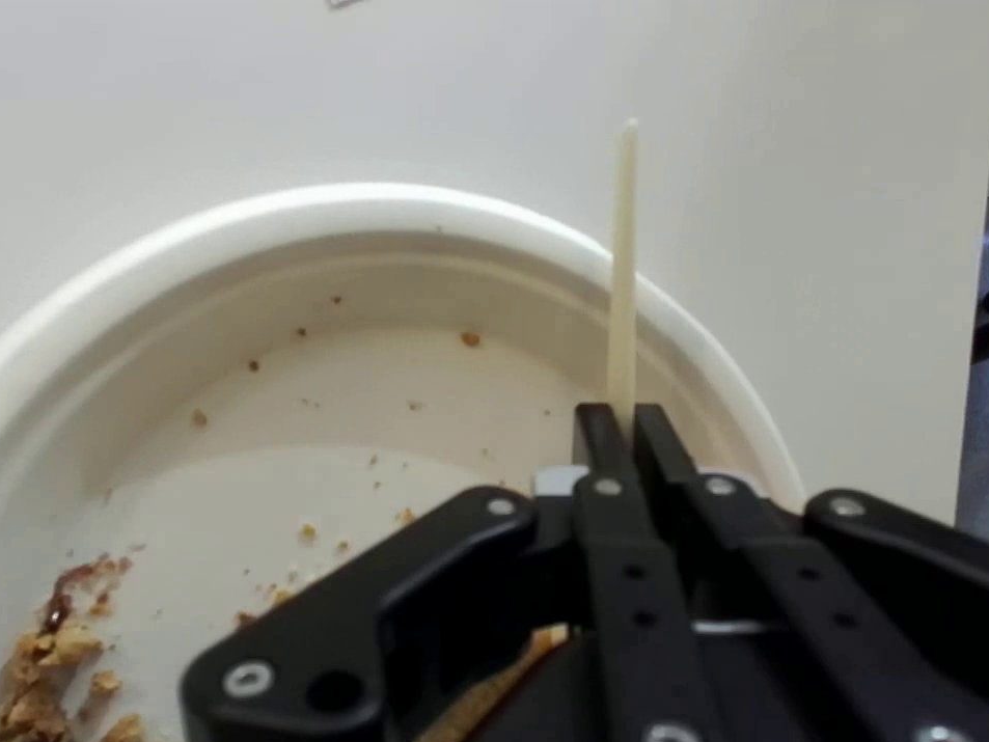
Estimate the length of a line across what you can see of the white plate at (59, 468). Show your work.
Actual size ≈ 7.5 cm
Opposite edges: (60, 290), (273, 582)
Size in pixels = sqrt((273 - 60)^2 + (582 - 290)^2) = 361 px
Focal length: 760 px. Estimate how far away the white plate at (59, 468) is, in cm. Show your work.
Depth = focal length * actual size / size in pixels = 760 * 7.5 / 361 = 15.8 cm
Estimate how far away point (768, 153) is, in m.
0.245
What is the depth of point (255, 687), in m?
0.084
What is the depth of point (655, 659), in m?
0.080
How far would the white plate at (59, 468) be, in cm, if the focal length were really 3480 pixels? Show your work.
Depth = focal length * actual size / size in pixels = 3480 * 7.5 / 361 = 72.3 cm
